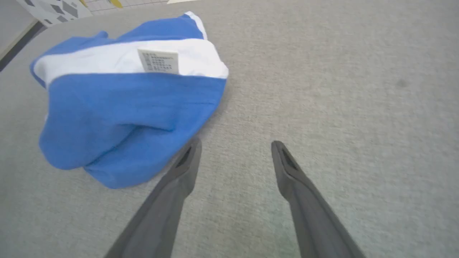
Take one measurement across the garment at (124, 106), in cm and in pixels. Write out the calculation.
Actual size ~ 13.5 cm
Edge pixels: (44, 124), (224, 84)
Size in pixels = sqrt((224 - 44)**2 + (124 - 84)**2) = 184 px
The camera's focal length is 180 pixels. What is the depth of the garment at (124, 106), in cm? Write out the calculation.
Distance = focal length * actual size / size in pixels = 180 * 13.5 / 184 = 13.2 cm
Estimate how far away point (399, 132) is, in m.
0.138
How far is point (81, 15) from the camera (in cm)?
101.3
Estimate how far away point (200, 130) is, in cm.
17.4
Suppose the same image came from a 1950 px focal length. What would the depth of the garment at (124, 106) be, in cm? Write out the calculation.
Distance = focal length * actual size / size in pixels = 1950 * 13.5 / 184 = 143.1 cm
